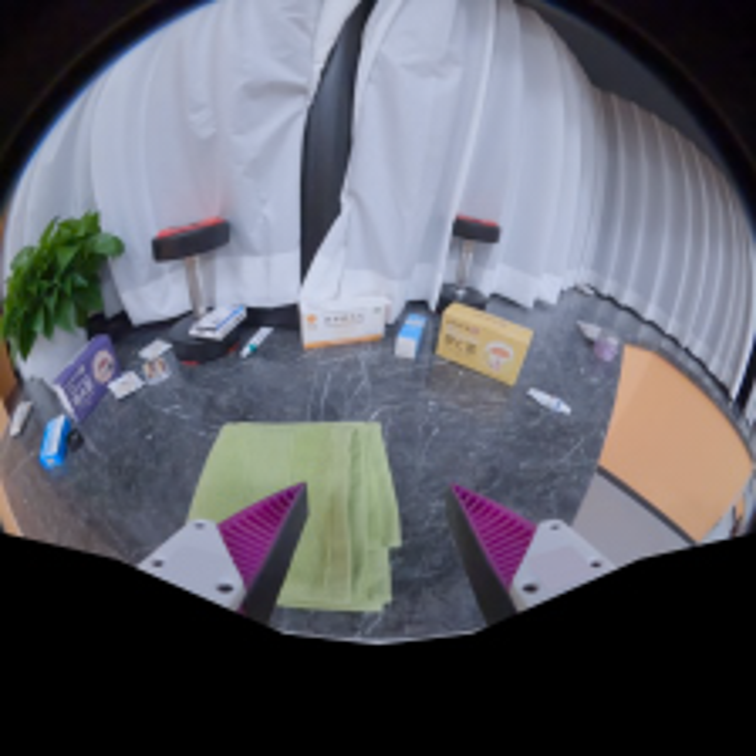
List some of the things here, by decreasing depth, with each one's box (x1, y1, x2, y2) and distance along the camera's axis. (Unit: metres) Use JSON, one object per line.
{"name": "small purple cup", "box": [594, 334, 621, 361], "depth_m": 0.657}
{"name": "white and orange box", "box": [300, 297, 388, 351], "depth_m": 0.590}
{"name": "blue and white box", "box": [395, 314, 429, 358], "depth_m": 0.561}
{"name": "yellow box", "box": [435, 304, 533, 385], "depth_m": 0.524}
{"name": "white tube", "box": [526, 388, 570, 415], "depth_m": 0.497}
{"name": "blue and white box", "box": [189, 304, 246, 341], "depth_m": 0.480}
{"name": "green towel", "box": [189, 422, 402, 611], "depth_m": 0.264}

